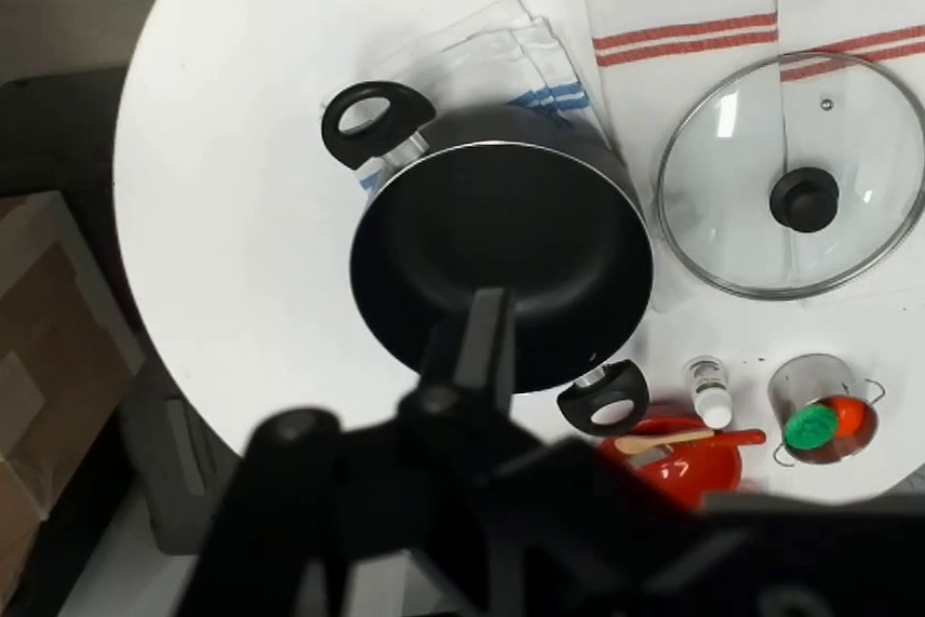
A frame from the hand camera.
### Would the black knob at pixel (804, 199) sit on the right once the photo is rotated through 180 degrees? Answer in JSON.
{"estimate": "no"}

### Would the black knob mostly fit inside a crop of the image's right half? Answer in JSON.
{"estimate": "yes"}

